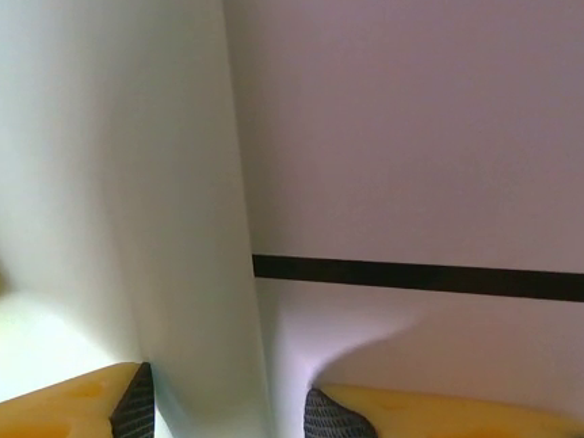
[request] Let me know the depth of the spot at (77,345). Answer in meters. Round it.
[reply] It's 0.10 m away.
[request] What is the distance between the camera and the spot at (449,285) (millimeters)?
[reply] Close to 62 mm.
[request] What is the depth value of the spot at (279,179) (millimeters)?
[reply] Estimated at 60 mm.
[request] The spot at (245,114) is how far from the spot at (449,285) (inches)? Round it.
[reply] Best guess: 1 in.
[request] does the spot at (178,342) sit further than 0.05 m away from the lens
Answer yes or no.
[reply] yes
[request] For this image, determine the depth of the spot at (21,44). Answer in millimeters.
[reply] The depth is 66 mm.
